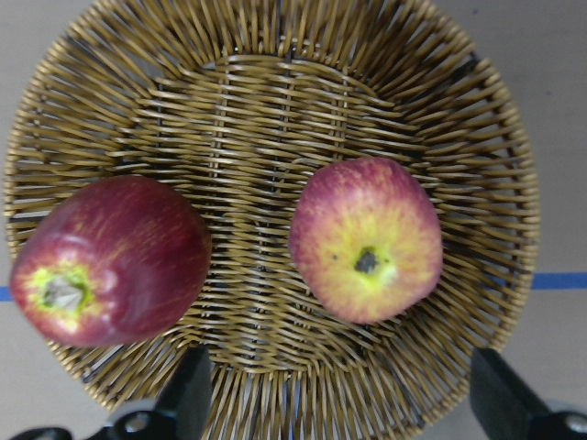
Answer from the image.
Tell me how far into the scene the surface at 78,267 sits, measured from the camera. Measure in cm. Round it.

17

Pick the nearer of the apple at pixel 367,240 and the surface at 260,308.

apple at pixel 367,240

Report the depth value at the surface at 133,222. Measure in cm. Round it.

19

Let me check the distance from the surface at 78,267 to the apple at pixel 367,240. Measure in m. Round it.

0.12

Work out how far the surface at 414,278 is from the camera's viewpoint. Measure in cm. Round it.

18

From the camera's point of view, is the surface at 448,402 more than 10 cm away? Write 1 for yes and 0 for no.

1

